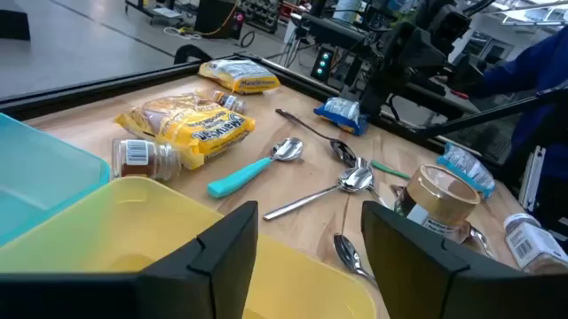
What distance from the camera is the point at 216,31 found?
14.047 feet

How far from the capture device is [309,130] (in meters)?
0.542

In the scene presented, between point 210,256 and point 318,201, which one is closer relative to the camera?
point 210,256

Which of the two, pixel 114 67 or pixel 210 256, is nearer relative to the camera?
pixel 210 256

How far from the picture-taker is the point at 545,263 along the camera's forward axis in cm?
36.4

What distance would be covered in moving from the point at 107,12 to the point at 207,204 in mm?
4559

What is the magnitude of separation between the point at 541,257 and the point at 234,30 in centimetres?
477.8

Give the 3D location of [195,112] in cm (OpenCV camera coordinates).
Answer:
(-11.4, -6.3, 36.0)

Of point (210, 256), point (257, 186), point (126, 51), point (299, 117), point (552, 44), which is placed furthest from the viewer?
point (126, 51)

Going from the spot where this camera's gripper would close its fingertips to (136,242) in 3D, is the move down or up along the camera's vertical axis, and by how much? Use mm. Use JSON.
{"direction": "down", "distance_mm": 41}

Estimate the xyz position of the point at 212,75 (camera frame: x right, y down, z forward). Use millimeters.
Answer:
(-148, -174, 575)

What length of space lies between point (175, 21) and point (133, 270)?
4590mm

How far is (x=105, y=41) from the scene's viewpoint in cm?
296.8

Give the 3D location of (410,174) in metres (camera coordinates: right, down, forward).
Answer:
(0.232, 0.022, 0.536)

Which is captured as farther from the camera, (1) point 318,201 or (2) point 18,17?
(2) point 18,17

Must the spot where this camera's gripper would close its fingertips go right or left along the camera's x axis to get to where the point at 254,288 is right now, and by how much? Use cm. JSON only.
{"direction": "left", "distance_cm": 3.3}

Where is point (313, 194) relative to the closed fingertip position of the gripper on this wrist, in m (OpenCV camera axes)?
(0.024, 0.022, 0.257)

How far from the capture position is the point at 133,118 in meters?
0.316

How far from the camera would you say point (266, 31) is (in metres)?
4.801

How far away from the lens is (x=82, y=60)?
2.466 meters

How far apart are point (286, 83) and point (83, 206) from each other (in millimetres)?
627

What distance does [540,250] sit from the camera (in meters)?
0.369

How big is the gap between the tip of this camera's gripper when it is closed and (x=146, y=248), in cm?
16.6

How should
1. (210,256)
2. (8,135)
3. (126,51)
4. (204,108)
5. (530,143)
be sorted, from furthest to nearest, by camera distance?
1. (126,51)
2. (530,143)
3. (204,108)
4. (8,135)
5. (210,256)

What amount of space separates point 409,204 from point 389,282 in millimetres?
202

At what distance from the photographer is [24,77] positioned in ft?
6.515

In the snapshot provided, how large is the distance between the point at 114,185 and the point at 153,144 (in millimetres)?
106
